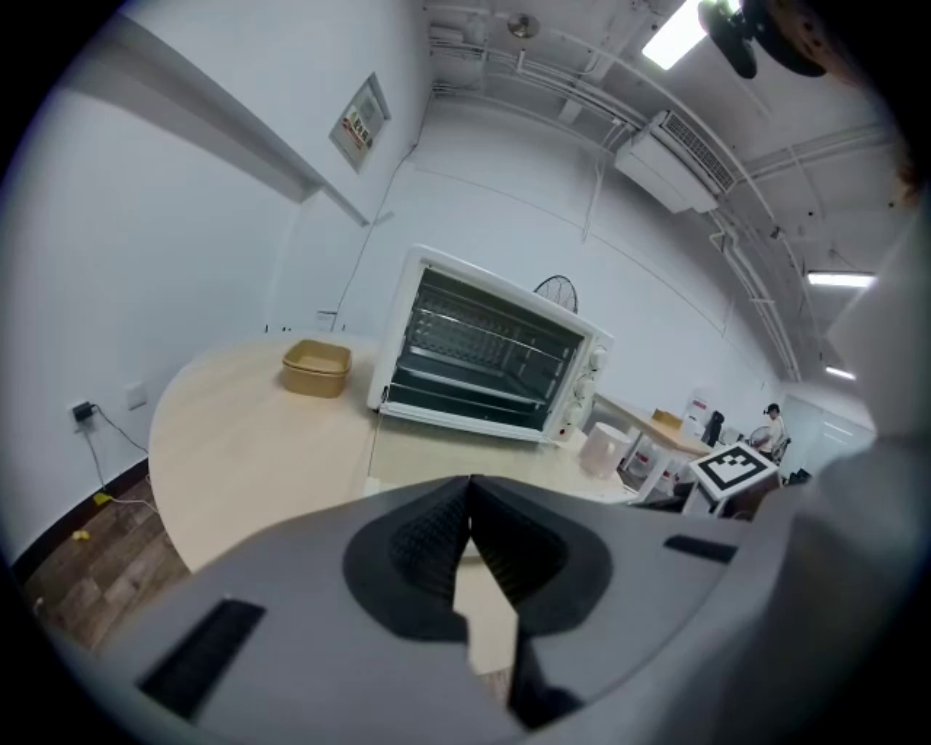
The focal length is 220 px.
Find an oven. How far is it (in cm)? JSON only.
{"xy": [495, 358], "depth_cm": 61.3}
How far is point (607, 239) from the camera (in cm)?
165.3
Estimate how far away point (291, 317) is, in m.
1.157
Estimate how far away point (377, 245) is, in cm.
157.3
